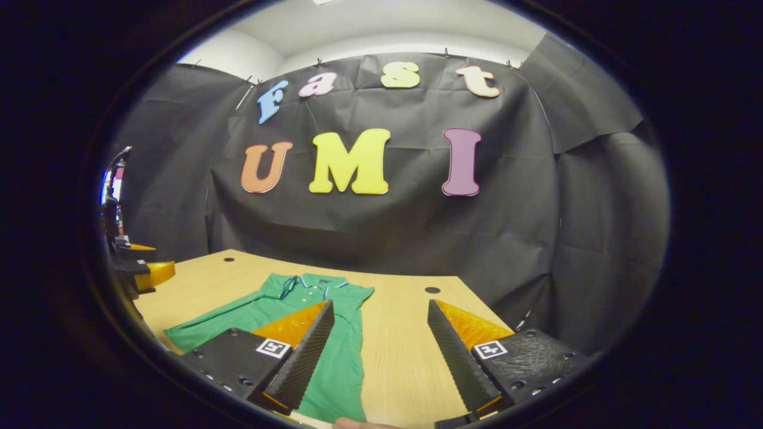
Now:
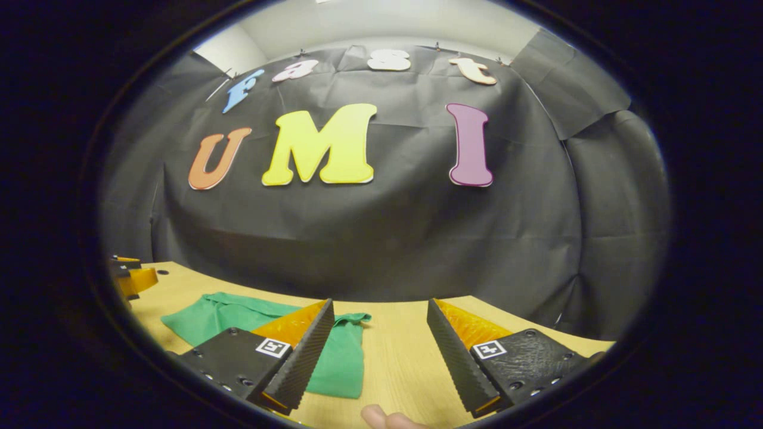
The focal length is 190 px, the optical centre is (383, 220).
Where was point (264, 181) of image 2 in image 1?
[311, 189]
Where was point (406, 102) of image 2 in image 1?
[414, 124]
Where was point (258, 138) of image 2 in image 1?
[299, 153]
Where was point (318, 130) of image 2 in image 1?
[347, 151]
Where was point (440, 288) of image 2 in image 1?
[434, 267]
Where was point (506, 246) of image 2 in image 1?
[484, 241]
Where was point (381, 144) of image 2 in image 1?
[394, 162]
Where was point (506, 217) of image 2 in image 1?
[486, 220]
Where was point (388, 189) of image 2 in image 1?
[398, 198]
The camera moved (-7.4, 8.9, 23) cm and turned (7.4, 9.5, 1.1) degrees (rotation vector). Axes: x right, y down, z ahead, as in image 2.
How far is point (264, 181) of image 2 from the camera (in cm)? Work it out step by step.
Match in image 1: (311, 189)
Lens distortion: too large to triangulate
Depth by eye ≈ 49.0 cm
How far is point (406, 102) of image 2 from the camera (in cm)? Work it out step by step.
Match in image 1: (414, 124)
Lens distortion: too large to triangulate
Depth by eye ≈ 52.5 cm
